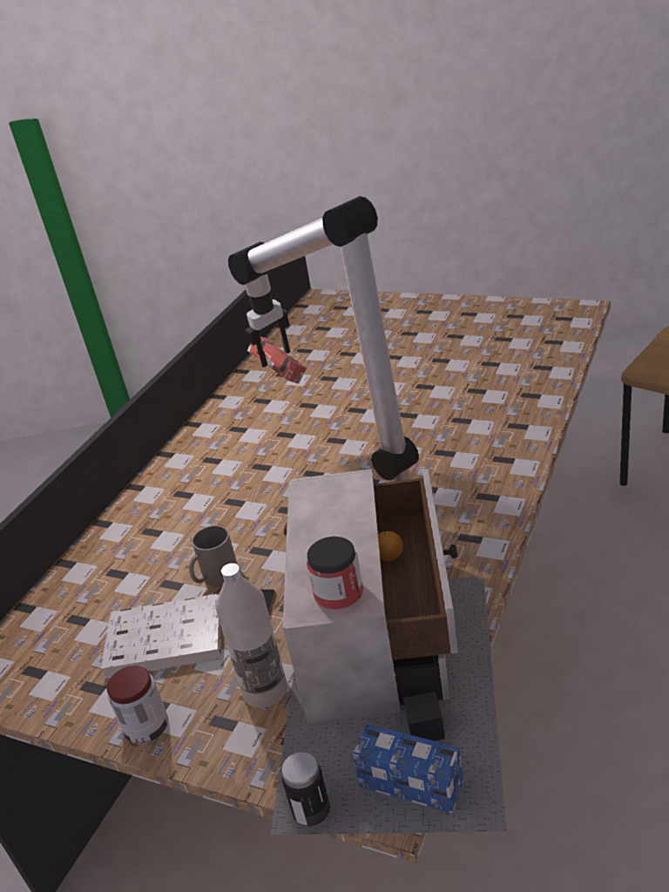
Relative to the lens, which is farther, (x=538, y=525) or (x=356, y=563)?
(x=538, y=525)

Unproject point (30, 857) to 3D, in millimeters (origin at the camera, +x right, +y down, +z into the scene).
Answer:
(-740, 1000, 2151)

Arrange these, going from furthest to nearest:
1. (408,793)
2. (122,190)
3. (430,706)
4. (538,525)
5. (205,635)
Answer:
(122,190), (538,525), (205,635), (430,706), (408,793)

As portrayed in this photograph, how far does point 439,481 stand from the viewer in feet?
7.08

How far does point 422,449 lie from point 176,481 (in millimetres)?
648

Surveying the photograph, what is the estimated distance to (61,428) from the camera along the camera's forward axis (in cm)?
418.0

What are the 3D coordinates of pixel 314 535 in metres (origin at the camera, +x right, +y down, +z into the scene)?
(-0.039, 0.169, 1.674)

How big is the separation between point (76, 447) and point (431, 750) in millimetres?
2973

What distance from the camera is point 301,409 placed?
2528 millimetres

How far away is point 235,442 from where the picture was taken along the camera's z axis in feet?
8.01

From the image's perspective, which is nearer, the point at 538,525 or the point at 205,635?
the point at 205,635

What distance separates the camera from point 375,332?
5.714 feet

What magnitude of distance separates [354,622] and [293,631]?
0.341 ft

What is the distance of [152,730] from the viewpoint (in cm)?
162.3

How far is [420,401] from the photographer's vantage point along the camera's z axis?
8.108ft

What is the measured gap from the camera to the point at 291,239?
1.76 m

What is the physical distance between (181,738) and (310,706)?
25.2 cm
